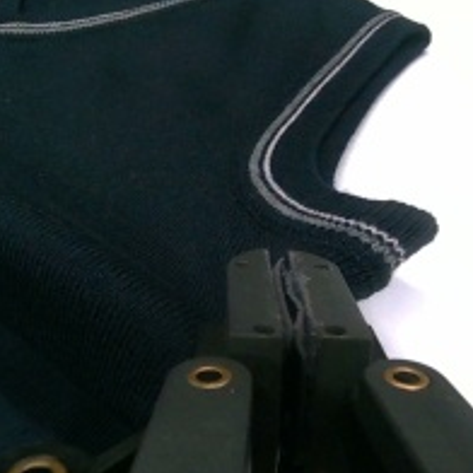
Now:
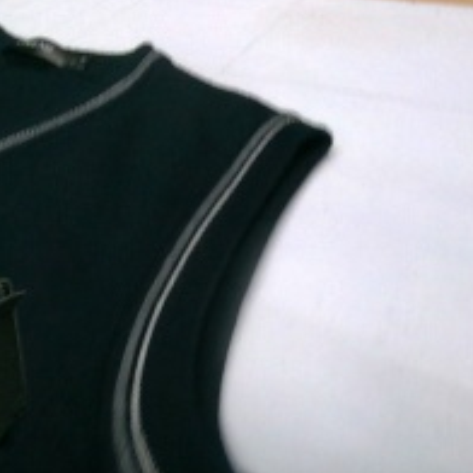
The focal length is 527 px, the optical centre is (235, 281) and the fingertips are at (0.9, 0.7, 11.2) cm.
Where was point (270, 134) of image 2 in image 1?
[378, 25]
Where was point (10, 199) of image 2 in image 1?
[147, 53]
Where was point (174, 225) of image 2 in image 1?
[293, 85]
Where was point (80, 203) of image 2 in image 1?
[209, 62]
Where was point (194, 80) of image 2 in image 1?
out of view
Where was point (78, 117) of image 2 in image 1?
out of view
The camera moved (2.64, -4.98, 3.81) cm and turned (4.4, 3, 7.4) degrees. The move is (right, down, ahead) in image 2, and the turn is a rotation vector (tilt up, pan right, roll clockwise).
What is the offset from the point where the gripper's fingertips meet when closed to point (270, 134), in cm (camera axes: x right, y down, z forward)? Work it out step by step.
Match in image 1: (378, 25)
Lens distortion: small
Without the rotation = (378, 25) rotated by (-4.4, -3, -7.4) degrees = (315, 62)
Parallax in y = 62 - 134 = -72 px
Pixels from centre = 62 - 281 = -219 px
Depth = (focal length × move down - pixels from centre × move ahead) / parallax = (527 × (-4.98) - (-219) × 3.81) / (-72) = (-2624.46 - (-834.39)) / (-72) = -1790.07 / (-72) = 24.9 cm
Right of the camera = (x - centre x) × depth / focal length = (270 - 235) × 24.9 / 527 = 1.7 cm
Down from the camera = (y - centre y) × depth / focal length = (134 - 281) × 24.9 / 527 = -6.9 cm
From the fingertips = (right, down, depth) - fingertips = (1.7, -6.9, 24.9) - (0.9, 0.7, 11.2) = (0.8, -7.6, 13.7) cm
Would closing now pinch that exact spot? no
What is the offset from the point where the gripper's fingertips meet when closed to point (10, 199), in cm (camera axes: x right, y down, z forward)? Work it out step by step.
Match in image 1: (147, 53)
Lens distortion: small
Without the rotation = (147, 53) rotated by (-4.4, -3, -7.4) degrees = (96, 112)
Parallax in y = 112 - 199 = -87 px
Pixels from centre = 112 - 281 = -169 px
Depth = (focal length × move down - pixels from centre × move ahead) / parallax = (527 × (-4.98) - (-169) × 3.81) / (-87) = (-2624.46 - (-643.89)) / (-87) = -1980.57 / (-87) = 22.8 cm
Right of the camera = (x - centre x) × depth / focal length = (10 - 235) × 22.8 / 527 = -9.7 cm
Down from the camera = (y - centre y) × depth / focal length = (199 - 281) × 22.8 / 527 = -3.5 cm
From the fingertips = (right, down, depth) - fingertips = (-9.7, -3.5, 22.8) - (0.9, 0.7, 11.2) = (-10.6, -4.2, 11.6) cm
Would closing now pinch that exact spot? no
